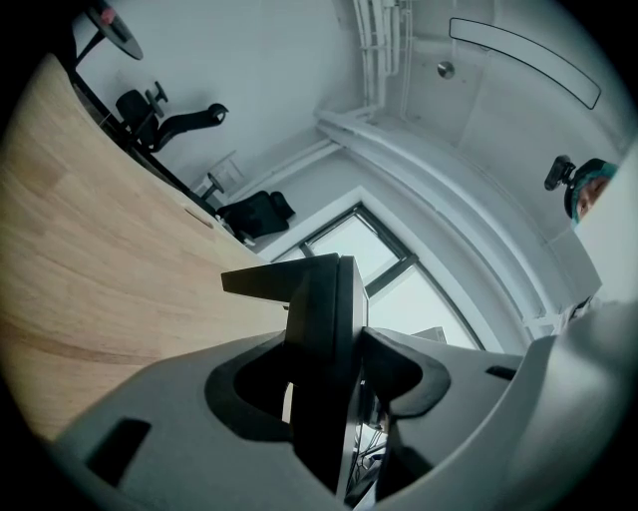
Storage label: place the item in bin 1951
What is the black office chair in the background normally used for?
It is used for sitting on, such as at a desk.

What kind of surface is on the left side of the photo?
It is a light brown wooden surface.

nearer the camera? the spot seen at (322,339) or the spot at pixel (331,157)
the spot seen at (322,339)

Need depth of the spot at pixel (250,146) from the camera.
The spot at pixel (250,146) sits about 1.54 meters away.

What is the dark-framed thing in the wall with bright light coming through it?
It is a window.

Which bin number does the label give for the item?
Bin 1951

